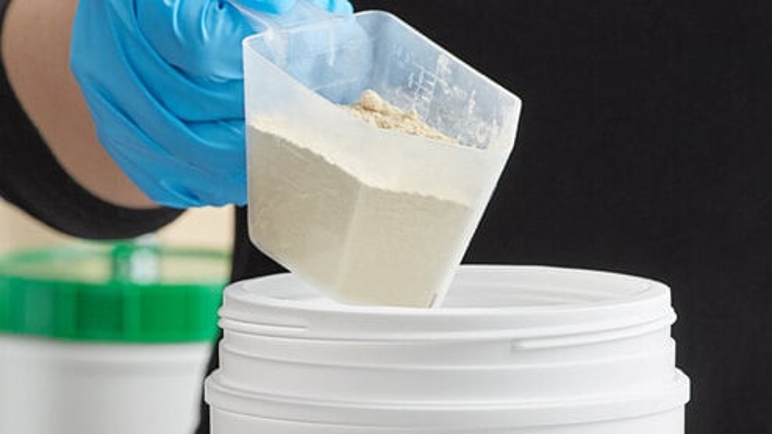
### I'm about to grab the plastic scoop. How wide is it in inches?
3.1 inches.

